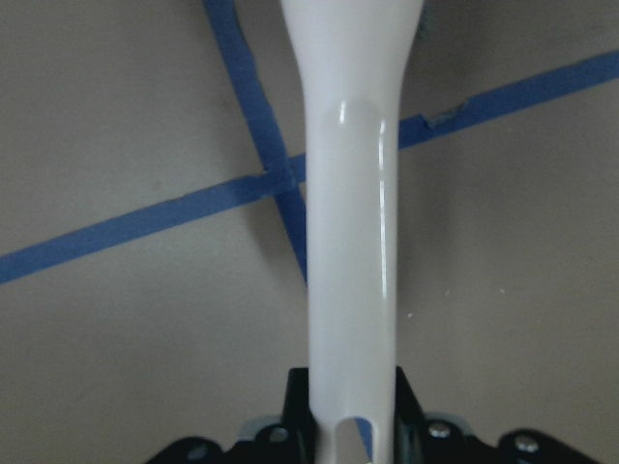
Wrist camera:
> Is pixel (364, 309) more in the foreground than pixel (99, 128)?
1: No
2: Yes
2
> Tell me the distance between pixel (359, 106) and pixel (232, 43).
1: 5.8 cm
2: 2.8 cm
1
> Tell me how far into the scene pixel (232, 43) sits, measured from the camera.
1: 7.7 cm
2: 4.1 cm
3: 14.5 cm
3
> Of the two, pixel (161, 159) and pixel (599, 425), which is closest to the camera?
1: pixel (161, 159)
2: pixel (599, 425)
1
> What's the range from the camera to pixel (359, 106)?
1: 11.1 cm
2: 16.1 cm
1
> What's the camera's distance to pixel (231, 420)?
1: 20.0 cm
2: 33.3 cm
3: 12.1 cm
1
